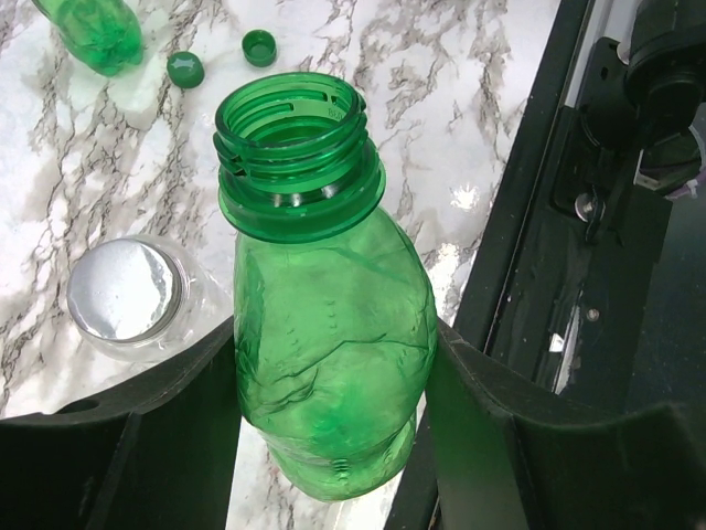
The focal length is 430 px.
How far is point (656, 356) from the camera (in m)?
0.374
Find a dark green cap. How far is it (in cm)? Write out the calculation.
Pixel: (258, 43)
Edges: (259, 30), (259, 66)
Apparent span = 66 − 30 = 36 px
Physical span ≈ 3.2 cm
Distance = focal length × physical span / apparent span = 430 × 3.2 / 36 = 38.2 cm
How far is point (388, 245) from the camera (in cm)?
10.4
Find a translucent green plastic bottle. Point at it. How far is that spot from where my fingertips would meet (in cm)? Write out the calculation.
Where the fingertips would meet: at (337, 324), depth ≈ 14.9 cm
Translucent green plastic bottle: at (337, 314), depth ≈ 9.8 cm
Forward = object depth − fingertip depth = 9.8 − 14.9 = -5.1 cm
Right of the fingertips ≈ 0.2 cm
Down from the fingertips ≈ -0.9 cm
Total distance = √(forward² + right² + down²) = √((-5.1)² + 0.2² + (-0.9)²) = 5.2 cm
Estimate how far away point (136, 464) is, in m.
0.068
